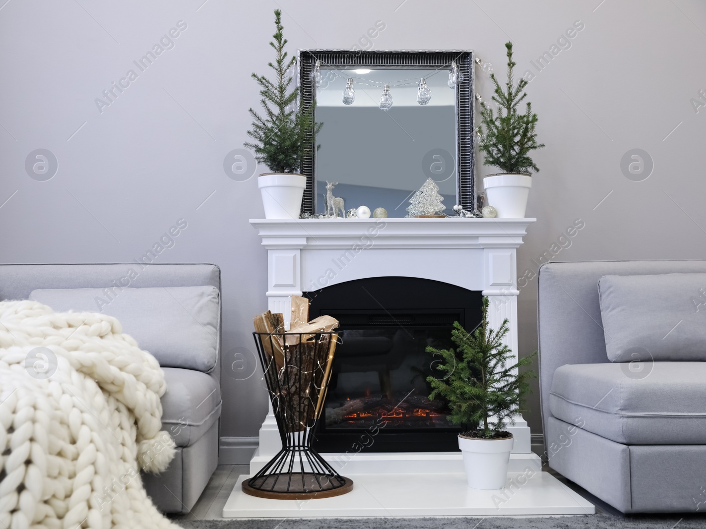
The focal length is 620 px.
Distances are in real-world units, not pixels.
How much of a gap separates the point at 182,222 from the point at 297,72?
892 mm

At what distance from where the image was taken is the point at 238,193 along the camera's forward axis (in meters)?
2.93

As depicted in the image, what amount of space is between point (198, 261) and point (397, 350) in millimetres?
1025

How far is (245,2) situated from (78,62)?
0.85 m

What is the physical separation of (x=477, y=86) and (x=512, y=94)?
0.68 ft

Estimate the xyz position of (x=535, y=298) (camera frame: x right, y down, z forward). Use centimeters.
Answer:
(86, 16, 295)

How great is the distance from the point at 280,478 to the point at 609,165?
6.86ft

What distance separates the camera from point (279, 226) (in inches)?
102

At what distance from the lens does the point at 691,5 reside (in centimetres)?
308

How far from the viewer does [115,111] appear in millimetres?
2935

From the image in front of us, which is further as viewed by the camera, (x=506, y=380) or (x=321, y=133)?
(x=321, y=133)

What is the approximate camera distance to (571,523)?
1919mm

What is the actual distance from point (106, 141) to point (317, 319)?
4.81 ft

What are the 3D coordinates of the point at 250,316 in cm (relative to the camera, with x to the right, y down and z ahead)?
(-48, 24, 290)

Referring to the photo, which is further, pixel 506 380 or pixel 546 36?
pixel 546 36

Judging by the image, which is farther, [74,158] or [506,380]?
[74,158]

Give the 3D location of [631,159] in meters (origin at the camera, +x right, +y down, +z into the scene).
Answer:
(1.34, -0.51, 3.03)

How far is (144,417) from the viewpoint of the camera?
1.59 m

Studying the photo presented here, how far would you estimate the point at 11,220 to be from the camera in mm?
2901

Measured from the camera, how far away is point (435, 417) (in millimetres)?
2686

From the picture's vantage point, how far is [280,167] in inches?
105
